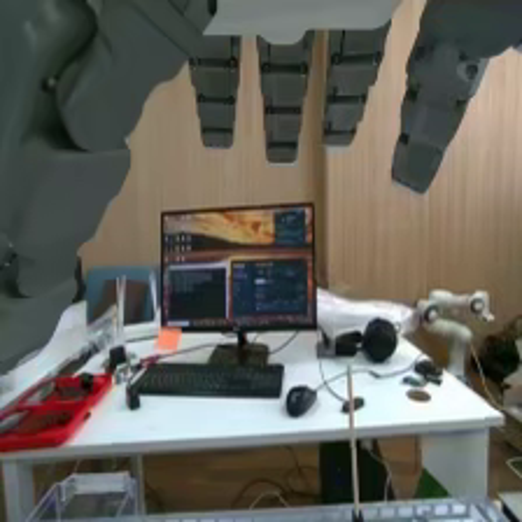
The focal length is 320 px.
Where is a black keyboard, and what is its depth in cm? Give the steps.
Location: (210, 381)
Opposite edges: (138, 381), (280, 381)
Span in pixels = 280 − 138 = 142 px
True span ≈ 41.7 cm
Distance from the camera = focal length × true span ÷ span in pixels = 320 × 41.7 ÷ 142 = 94.0 cm
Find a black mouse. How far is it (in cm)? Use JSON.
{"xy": [299, 401], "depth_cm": 77.0}
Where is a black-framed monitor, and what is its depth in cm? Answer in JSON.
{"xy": [238, 329], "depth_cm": 105.4}
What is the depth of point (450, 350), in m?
2.360
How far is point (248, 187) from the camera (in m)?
2.594
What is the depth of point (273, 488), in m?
1.599
